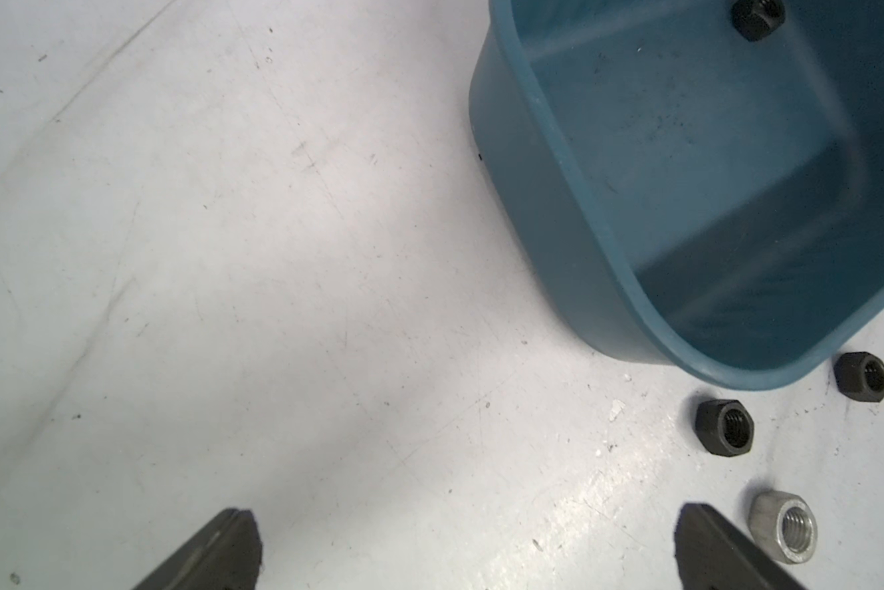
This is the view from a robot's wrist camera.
Query: Where should a robot be, right or left of the black nut at (722, 422), to push it away from the side edge of the picture it's nearest?
[A] left
[B] right
Result: B
Query: Which half of the photo would a careless crop have to discard to lose the silver nut at (779, 521), right or left?
[A] left
[B] right
Result: B
Query: Looking at a transparency of this image from its reverse side, is the silver nut at (779, 521) to the left or right?
[A] right
[B] left
Result: B
Query: After exchanging the two side halves of this picture, would the right half contain the part of the dark teal storage box at (735, 189)?
[A] no
[B] yes
Result: A
Query: Is the black nut at (722, 422) more or less of a hazard to an arm working on the left side of the view than to one on the right?
[A] less
[B] more
Result: A
